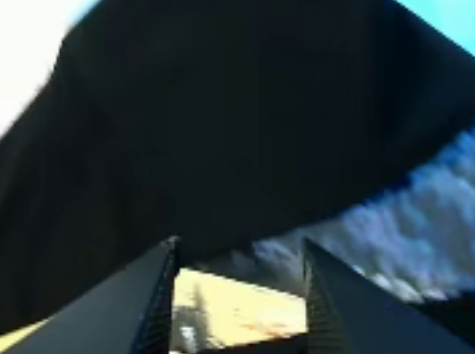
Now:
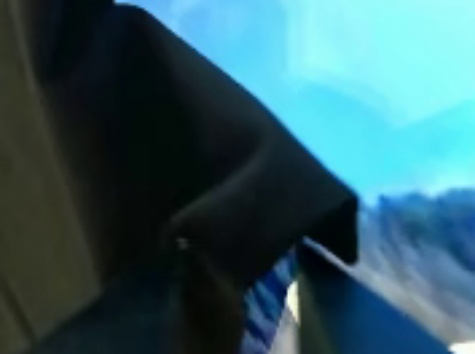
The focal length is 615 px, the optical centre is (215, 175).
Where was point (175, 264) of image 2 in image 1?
on the gripper
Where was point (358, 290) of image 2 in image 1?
on the gripper
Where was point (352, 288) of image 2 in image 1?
on the gripper
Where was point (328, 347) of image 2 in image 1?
on the gripper
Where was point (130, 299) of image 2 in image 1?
on the gripper
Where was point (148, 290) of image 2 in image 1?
on the gripper
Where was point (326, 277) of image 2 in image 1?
on the gripper
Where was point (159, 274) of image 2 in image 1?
on the gripper
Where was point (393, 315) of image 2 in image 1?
on the gripper
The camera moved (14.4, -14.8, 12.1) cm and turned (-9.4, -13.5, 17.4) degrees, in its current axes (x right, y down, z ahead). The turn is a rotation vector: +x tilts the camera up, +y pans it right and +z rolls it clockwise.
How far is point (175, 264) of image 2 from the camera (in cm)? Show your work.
Match in image 1: it moves with the camera, so can't triangulate
Estimated depth ≈ 14.5 cm
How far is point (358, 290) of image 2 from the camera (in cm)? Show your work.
Match in image 1: it moves with the camera, so can't triangulate
Estimated depth ≈ 13.2 cm
